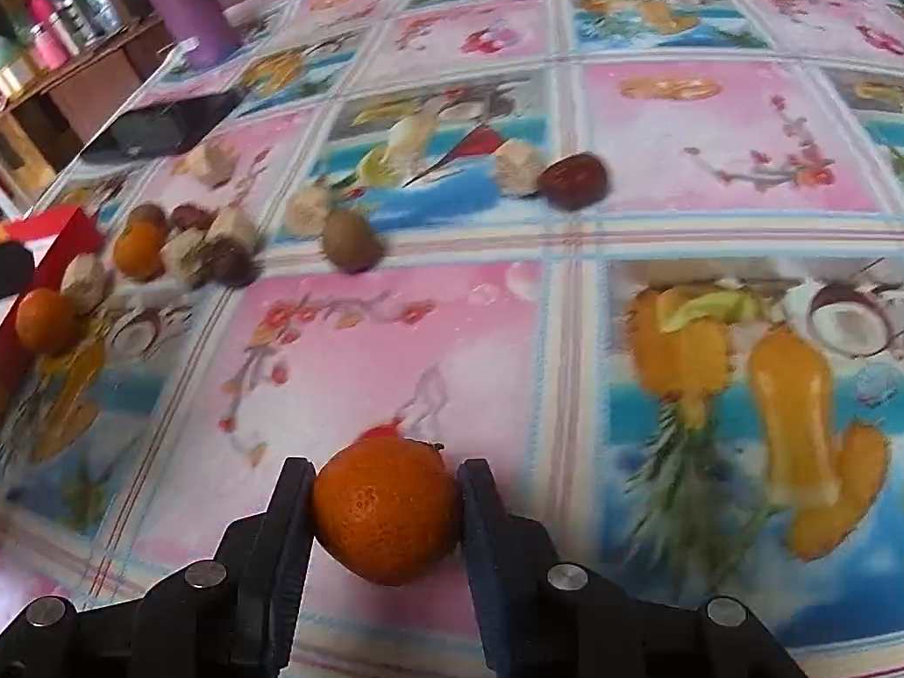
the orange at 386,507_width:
1.2 inches.
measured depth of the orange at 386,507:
3.9 inches.
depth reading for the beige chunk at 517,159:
7.6 inches.
